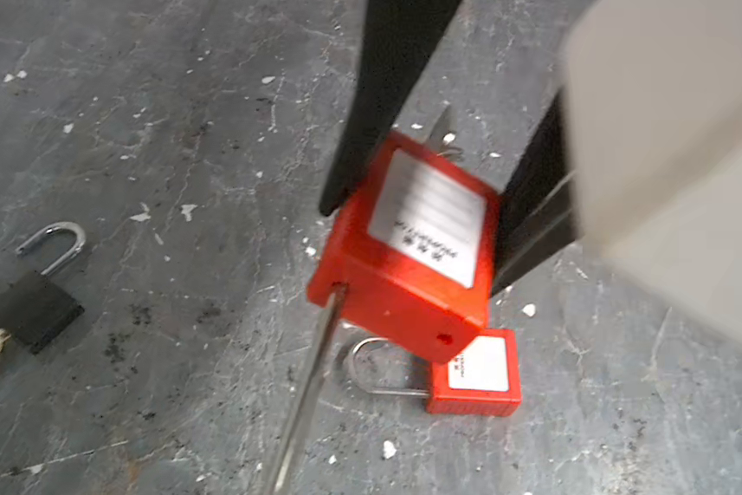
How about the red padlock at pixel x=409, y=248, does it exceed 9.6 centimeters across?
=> nope
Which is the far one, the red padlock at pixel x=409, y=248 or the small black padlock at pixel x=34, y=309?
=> the small black padlock
